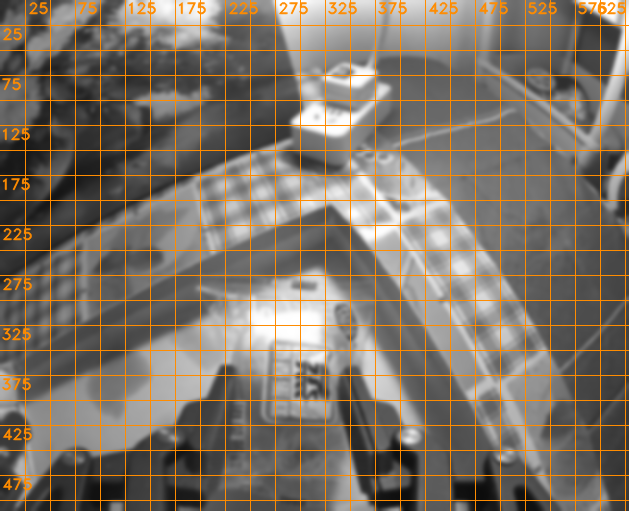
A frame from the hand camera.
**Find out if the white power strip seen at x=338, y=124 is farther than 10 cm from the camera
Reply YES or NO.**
YES

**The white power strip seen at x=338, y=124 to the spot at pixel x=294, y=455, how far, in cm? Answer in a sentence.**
A string stretched from the white power strip seen at x=338, y=124 to the spot at pixel x=294, y=455 would measure 23.0 cm.

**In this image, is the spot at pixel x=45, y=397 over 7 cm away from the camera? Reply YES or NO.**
YES

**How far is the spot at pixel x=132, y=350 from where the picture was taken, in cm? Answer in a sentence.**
The spot at pixel x=132, y=350 is at a depth of 18.4 cm.

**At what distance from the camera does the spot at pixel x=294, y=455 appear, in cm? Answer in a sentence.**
The spot at pixel x=294, y=455 appears at a camera distance of 10.8 cm.

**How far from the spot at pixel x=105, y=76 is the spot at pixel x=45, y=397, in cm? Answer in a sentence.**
The direct distance between the spot at pixel x=45, y=397 and the spot at pixel x=105, y=76 works out to 25.8 cm.

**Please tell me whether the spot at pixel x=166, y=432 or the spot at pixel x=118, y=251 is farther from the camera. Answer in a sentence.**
When the spot at pixel x=166, y=432 and the spot at pixel x=118, y=251 are compared by camera distance, the farther is the spot at pixel x=118, y=251.

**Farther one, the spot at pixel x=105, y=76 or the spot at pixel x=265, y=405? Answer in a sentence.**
Out of the spot at pixel x=105, y=76 and the spot at pixel x=265, y=405, the one further from the camera is the spot at pixel x=105, y=76.

